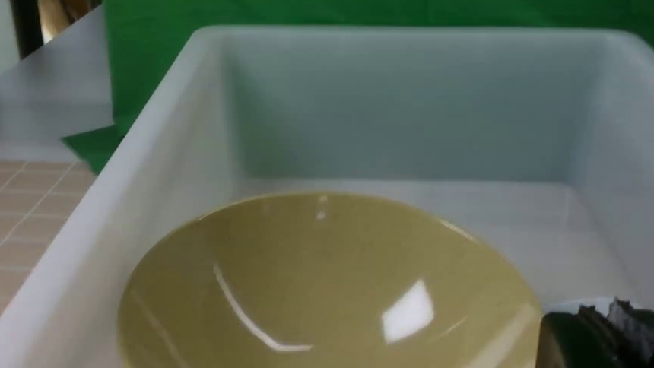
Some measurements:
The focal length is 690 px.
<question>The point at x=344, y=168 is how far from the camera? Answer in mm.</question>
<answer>It's roughly 684 mm from the lens.</answer>
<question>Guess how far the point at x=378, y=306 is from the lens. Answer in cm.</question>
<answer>Roughly 44 cm.</answer>
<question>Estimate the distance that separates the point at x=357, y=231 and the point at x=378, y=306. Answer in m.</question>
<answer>roughly 0.05 m</answer>
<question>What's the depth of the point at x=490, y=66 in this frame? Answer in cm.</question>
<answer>Around 63 cm.</answer>
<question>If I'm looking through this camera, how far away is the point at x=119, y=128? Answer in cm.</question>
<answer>About 75 cm from the camera.</answer>
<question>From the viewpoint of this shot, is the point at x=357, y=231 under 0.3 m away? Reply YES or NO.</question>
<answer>NO</answer>
